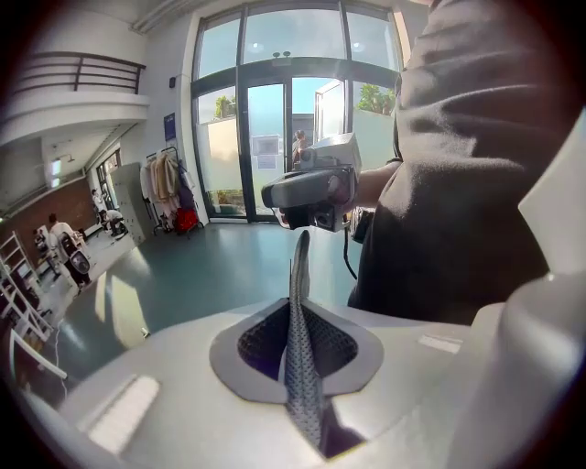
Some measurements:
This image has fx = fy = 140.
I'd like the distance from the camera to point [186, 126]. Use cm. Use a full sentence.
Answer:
The range from the camera to point [186, 126] is 159 cm.
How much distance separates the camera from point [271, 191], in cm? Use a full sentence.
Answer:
The distance between the lens and point [271, 191] is 15 cm.
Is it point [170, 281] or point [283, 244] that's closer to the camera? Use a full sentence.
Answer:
For point [170, 281] versus point [283, 244], closer to the camera is point [170, 281].
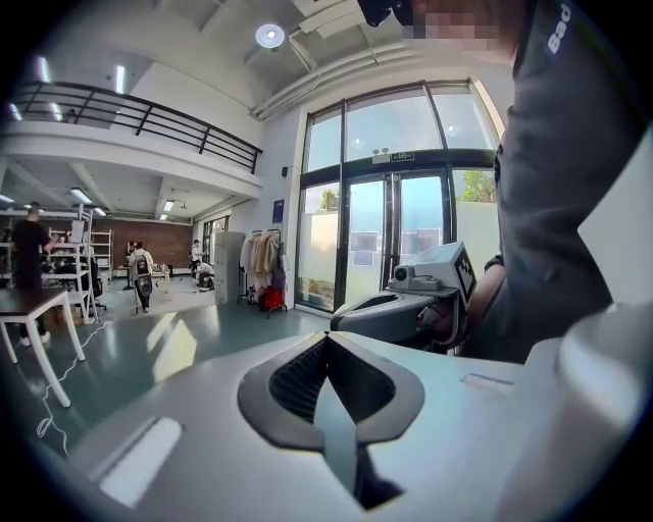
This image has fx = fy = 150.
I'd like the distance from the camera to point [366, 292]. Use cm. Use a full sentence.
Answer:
The range from the camera to point [366, 292] is 227 cm.
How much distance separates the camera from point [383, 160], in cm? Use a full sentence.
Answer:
The distance between the lens and point [383, 160] is 204 cm.
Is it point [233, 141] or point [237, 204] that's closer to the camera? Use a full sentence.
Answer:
For point [233, 141] versus point [237, 204], closer to the camera is point [233, 141].
